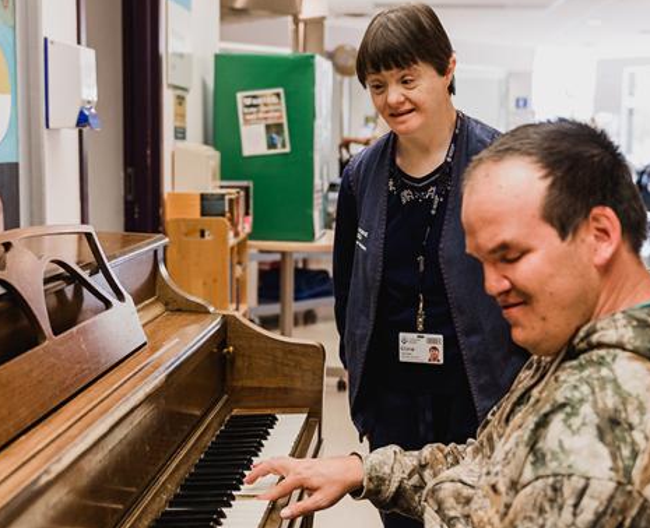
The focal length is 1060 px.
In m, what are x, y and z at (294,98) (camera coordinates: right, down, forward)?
(-0.16, -0.88, 5.63)

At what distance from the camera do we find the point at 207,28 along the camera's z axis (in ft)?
18.9

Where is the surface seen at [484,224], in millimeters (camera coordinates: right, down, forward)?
(193, -48, 1287)

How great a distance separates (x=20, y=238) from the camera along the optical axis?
1.62m

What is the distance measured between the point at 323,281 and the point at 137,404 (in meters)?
6.46

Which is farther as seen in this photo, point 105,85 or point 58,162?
point 105,85

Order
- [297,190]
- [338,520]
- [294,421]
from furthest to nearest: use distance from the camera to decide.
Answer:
1. [297,190]
2. [338,520]
3. [294,421]

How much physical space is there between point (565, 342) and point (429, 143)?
1.19 m

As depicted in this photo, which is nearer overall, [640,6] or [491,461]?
[491,461]

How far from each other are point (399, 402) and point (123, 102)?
100 inches

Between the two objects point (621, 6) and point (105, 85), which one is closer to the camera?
point (105, 85)

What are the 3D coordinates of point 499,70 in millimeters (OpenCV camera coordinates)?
(3437, -3808, 20976)

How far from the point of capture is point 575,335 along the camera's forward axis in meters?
1.28

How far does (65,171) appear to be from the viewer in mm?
3292

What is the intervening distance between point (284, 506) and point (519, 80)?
20.1m

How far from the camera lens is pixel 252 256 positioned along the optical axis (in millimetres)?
6644

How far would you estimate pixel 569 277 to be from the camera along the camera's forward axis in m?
1.27

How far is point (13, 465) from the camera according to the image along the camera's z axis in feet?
4.32

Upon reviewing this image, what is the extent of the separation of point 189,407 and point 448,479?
28.1 inches

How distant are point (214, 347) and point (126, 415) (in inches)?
28.9

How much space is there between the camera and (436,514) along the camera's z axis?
5.23 ft

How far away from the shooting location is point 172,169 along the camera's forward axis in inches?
194

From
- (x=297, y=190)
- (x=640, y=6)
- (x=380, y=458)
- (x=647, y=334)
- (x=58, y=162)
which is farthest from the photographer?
(x=640, y=6)
